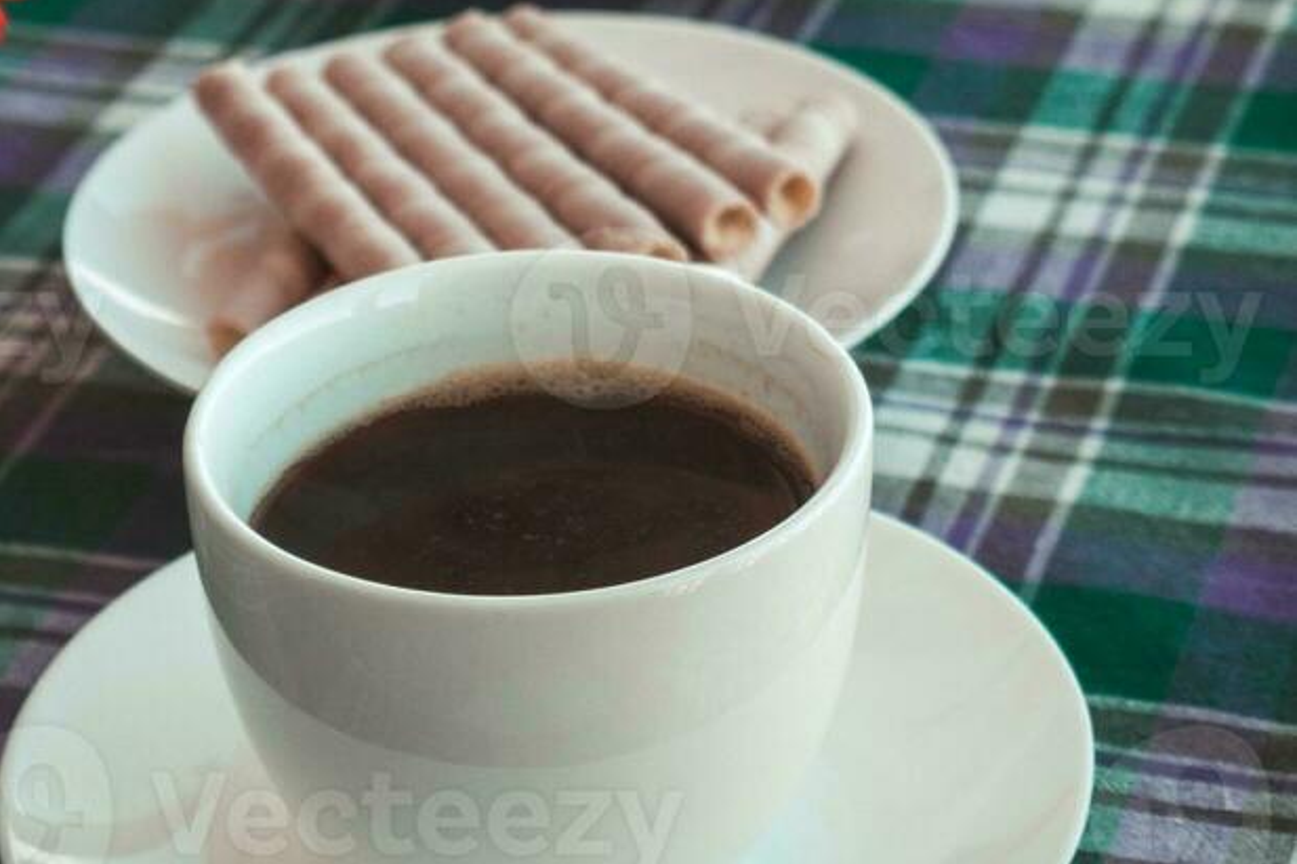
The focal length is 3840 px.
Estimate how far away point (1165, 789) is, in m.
0.56
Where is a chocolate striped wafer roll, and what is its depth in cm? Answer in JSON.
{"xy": [696, 125], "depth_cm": 66.8}
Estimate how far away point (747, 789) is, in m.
0.51
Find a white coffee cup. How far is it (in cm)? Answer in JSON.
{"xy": [532, 688], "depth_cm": 48.6}
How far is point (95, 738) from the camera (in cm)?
55.8
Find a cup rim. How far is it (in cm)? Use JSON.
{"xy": [524, 604], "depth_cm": 48.0}
